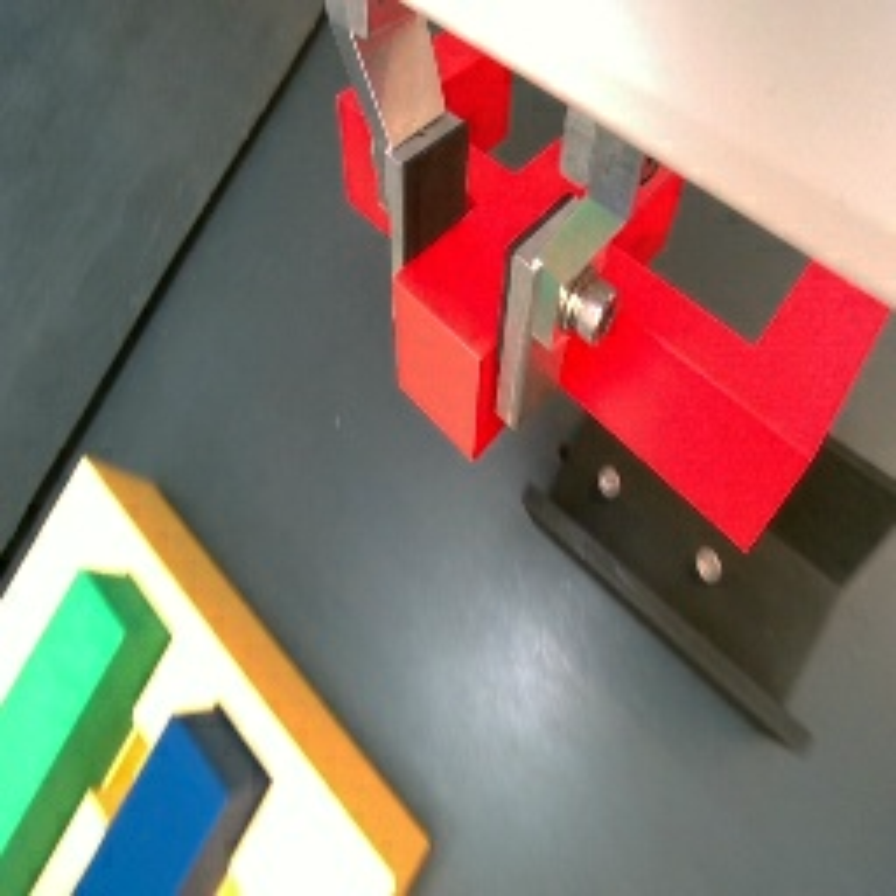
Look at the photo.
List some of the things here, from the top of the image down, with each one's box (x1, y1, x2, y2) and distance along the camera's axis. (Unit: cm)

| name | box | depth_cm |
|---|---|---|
| black metal bracket | [525, 420, 896, 749] | 23.7 |
| wooden puzzle board | [0, 458, 427, 896] | 22.2 |
| green block | [0, 574, 172, 896] | 23.3 |
| blue block | [77, 707, 270, 896] | 21.0 |

